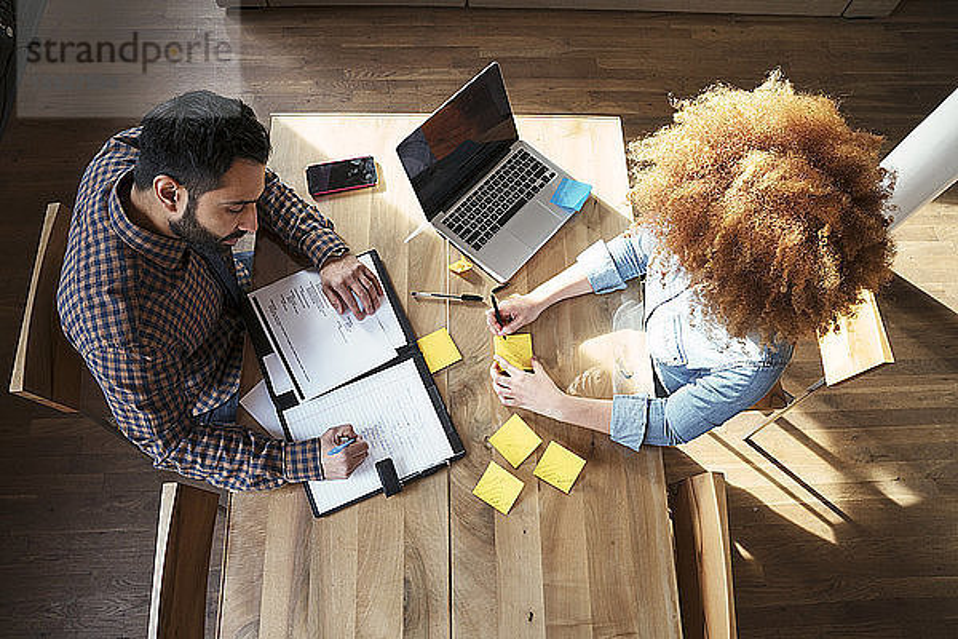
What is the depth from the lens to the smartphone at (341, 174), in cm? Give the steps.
Edge pixels: (306, 183), (377, 170)
Real size across the line of sight ~ 17.0 cm
Size in the image = sqrt((377 - 306)**2 + (183 - 170)**2) = 72 px
Focal length ~ 780 px
Distance from the camera = focal length * real size / size in the image = 780 * 17.0 / 72 = 184.2 cm
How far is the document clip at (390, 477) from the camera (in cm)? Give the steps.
Edge pixels: (383, 459), (394, 495)
Real size across the line of sight ~ 7.3 cm
Size in the image = sqrt((394 - 383)**2 + (495 - 459)**2) = 38 px
Distance from the camera = focal length * real size / size in the image = 780 * 7.3 / 38 = 149.8 cm
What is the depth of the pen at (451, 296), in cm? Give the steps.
Edge pixels: (411, 295), (483, 298)
Real size across the line of sight ~ 16.0 cm
Size in the image = sqrt((483 - 411)**2 + (298 - 295)**2) = 72 px
Distance from the camera = focal length * real size / size in the image = 780 * 16.0 / 72 = 173.3 cm
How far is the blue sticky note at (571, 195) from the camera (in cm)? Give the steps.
Edge pixels: (578, 180), (563, 209)
Real size across the line of sight ~ 7.7 cm
Size in the image = sqrt((578 - 563)**2 + (209 - 180)**2) = 33 px
Distance from the camera = focal length * real size / size in the image = 780 * 7.7 / 33 = 182.0 cm
